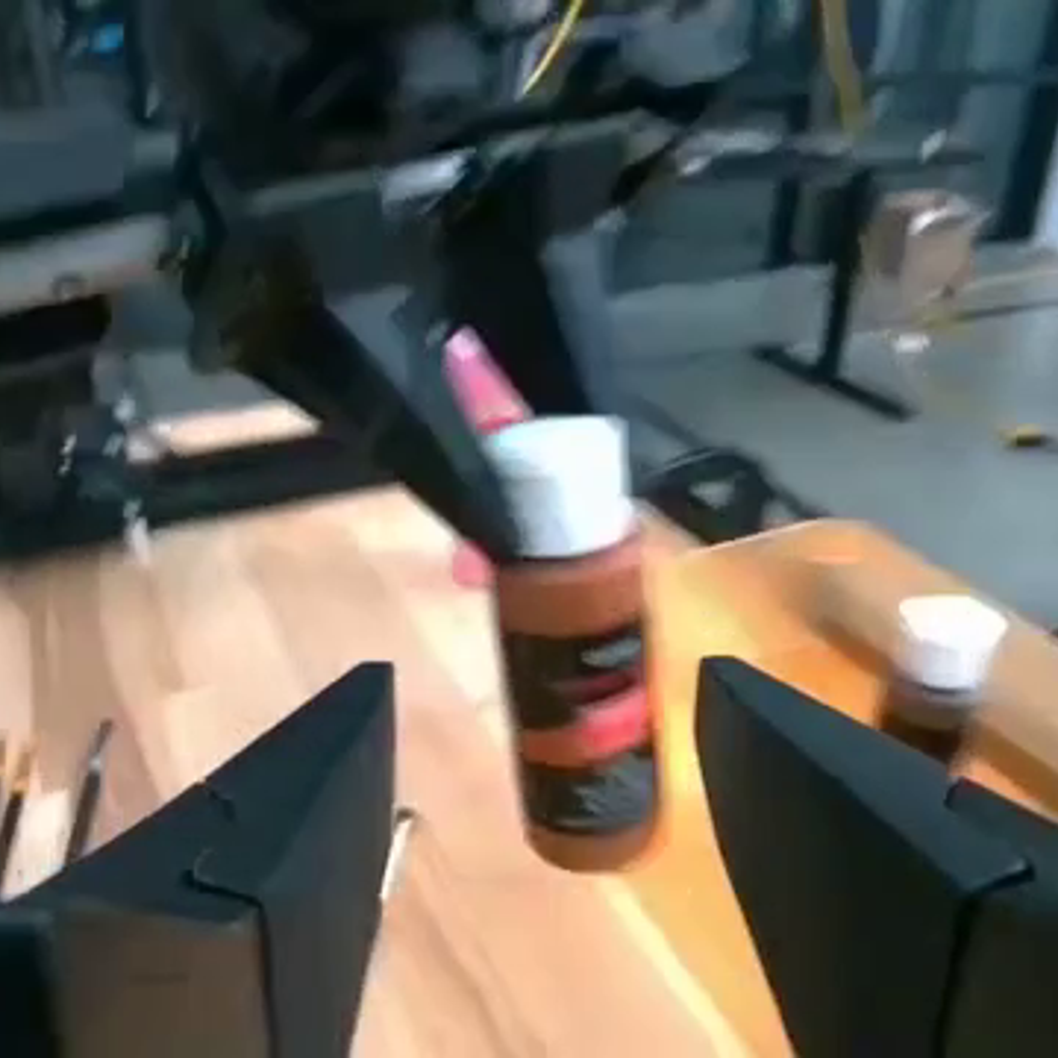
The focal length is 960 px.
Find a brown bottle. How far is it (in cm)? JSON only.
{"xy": [565, 592], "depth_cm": 18.8}
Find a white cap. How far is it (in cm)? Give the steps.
Pixel: (559, 456)
Edge pixels: (548, 419), (592, 550)
Size in the image = √((592 - 548)² + (550 - 419)²) = 138 px
True size ≈ 2.7 cm
Depth = focal length · true size / size in the image = 960 · 2.7 / 138 = 18.8 cm
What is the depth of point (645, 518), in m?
0.609
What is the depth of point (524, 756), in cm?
20.5
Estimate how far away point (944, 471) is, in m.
2.611
